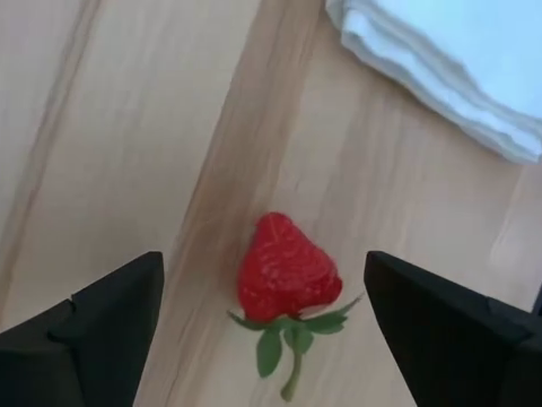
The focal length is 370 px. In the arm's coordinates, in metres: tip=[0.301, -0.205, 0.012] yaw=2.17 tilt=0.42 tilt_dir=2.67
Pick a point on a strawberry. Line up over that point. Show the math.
Strawberry: pixel (288, 271)
Going straight down, the gripper lands at: (268, 271)
Error right in the image ≈ 0.003 m
Error up in the image ≈ 0.002 m
Image right, in the arm's axes = (cos(yaw), sin(yaw)) = (cos(2.17), sin(2.17)) = (-0.564, 0.826)
Image up, in the arm's axes = (-sin(yaw), cos(yaw)) = (-0.826, -0.564)
Move = error right × image right + error up × image up = 0.003 × (-0.564, 0.826) + 0.002 × (-0.826, -0.564) = (-0.003, 0.001) m
New position = tip + move = (0.301, -0.205) + (-0.003, 0.001) = (0.298, -0.204) m
Distance to move = √((-0.003)² + 0.001²) = 0.003 m
Already lined up (within 0.02 m)? 0.003 < 0.02, so yes
